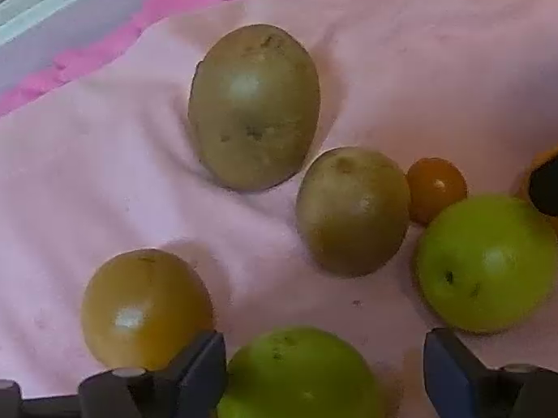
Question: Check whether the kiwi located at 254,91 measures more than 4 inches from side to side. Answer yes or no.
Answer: no

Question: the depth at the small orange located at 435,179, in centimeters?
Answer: Looks like 22 centimeters.

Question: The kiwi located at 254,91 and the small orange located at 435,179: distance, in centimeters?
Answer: Straight line: 7 centimeters.

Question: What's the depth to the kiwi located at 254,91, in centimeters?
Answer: The depth is 21 centimeters.

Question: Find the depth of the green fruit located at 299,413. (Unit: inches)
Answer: About 6 inches from the camera.

